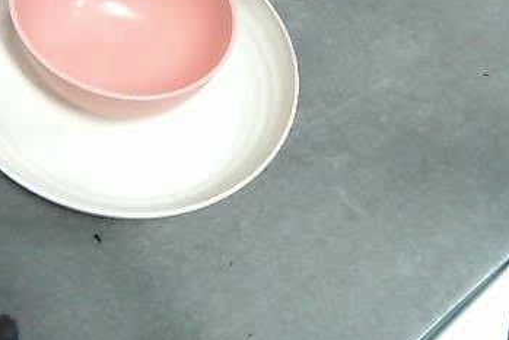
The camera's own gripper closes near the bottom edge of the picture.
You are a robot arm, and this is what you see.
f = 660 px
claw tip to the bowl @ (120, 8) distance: 13.6 inches.
